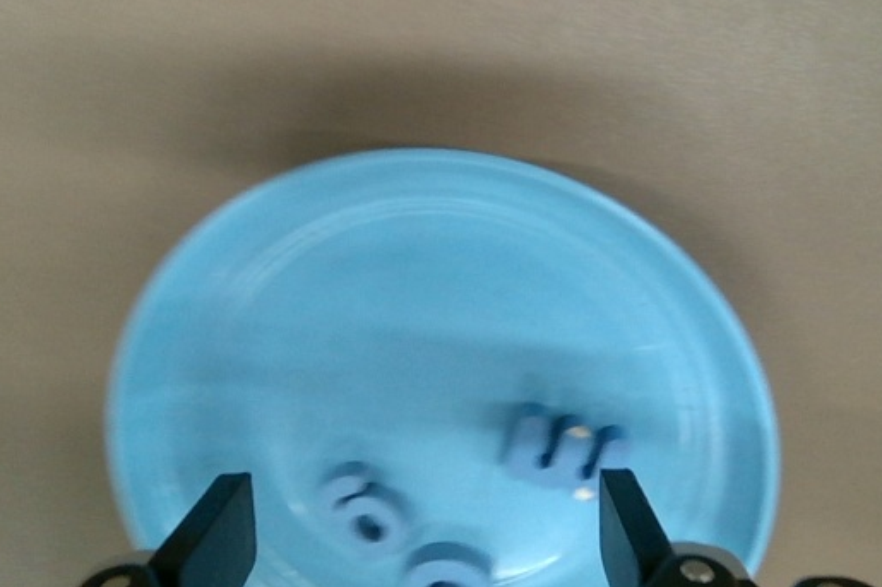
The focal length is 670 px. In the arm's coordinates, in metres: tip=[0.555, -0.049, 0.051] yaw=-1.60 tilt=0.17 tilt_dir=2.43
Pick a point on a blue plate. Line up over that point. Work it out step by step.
Blue plate: at (346, 298)
Where the gripper would land: (450, 400)
Offset right in the picture ≈ -0.031 m
Offset up in the picture ≈ 0.034 m
Picture right, in the arm's axes = (cos(yaw), sin(yaw)) = (cos(-1.60), sin(-1.60)) = (-0.029, -1.000)
Picture up, in the arm's axes = (-sin(yaw), cos(yaw)) = (1.000, -0.029)
Move = offset right × picture right + offset up × picture up = -0.031 × (-0.029, -1.000) + 0.034 × (1.000, -0.029) = (0.035, 0.030) m
Goal = tip + move = (0.555, -0.049) + (0.035, 0.030) = (0.590, -0.019) m
Length of the move = √(0.035² + 0.030²) = 0.046 m
Lined up already (within 0.02 m)? 0.046 ≥ 0.02, so no
